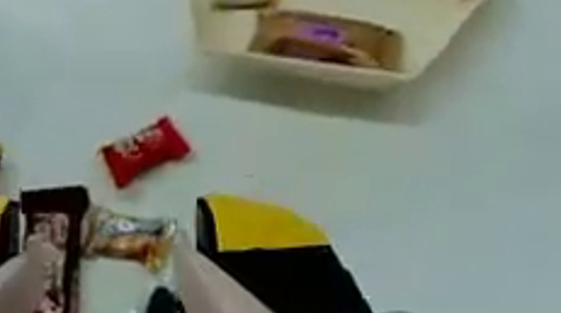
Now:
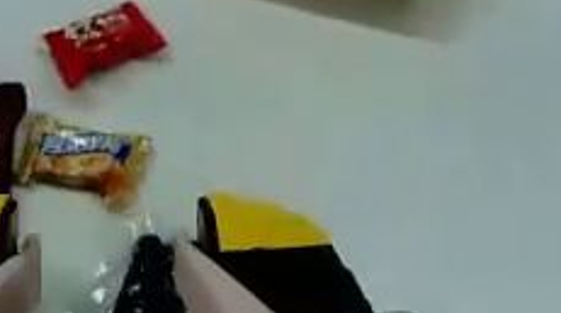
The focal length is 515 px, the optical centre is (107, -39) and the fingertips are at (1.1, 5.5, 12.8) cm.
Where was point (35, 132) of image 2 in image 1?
[95, 220]
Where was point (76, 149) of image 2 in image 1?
[125, 231]
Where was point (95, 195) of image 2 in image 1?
[138, 262]
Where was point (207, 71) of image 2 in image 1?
[226, 168]
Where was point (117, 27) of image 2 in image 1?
[153, 140]
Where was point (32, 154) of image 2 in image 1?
[94, 235]
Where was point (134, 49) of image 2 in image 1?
[168, 154]
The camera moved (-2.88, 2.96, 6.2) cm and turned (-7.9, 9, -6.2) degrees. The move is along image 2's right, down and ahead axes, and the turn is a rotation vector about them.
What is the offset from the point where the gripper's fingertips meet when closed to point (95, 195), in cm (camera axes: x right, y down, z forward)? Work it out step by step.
In image 1: (138, 262)
Lens distortion: significant, but it mostly cancels in the depth
Without the rotation = (138, 262) rotated by (7.9, -9, 6.2) degrees = (30, 172)
Shift in x = 30 − 95 = -65 px
Pixels from centre = 30 − 107 = -77 px
Depth = (focal length × move right − pixels from centre × move ahead) ÷ shift = (515 × (-2.88) − (-77) × 6.2) ÷ (-65) = (-1483.2 − (-477.4)) ÷ (-65) = -1005.8 ÷ (-65) = 15.5 cm
Right of the camera ≈ -0.4 cm
Down from the camera ≈ 7.6 cm
Offset = (right, down, depth) − fingertips = (-0.4, 7.6, 15.5) − (1.1, 5.5, 12.8) = (-1.5, 2.1, 2.7) cm
Between the fingers? no
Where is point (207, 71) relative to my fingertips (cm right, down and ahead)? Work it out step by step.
In image 1: (226, 168)
Lens distortion: significant, but it mostly cancels in the depth
Without the rotation = (226, 168) rotated by (7.9, -9, 6.2) degrees = (122, 93)
Shift in x = 122 − 207 = -85 px
Pixels from centre = 122 − 107 = 15 px
Depth = (focal length × move right − pixels from centre × move ahead) ÷ shift = (515 × (-2.88) − 15 × 6.2) ÷ (-85) = (-1483.2 − 93) ÷ (-85) = -1576.2 ÷ (-85) = 18.5 cm
Right of the camera ≈ 3.7 cm
Down from the camera ≈ 4.1 cm
Offset = (right, down, depth) − fingertips = (3.7, 4.1, 18.5) − (1.1, 5.5, 12.8) = (2.6, -1.4, 5.7) cm
Between the fingers? no
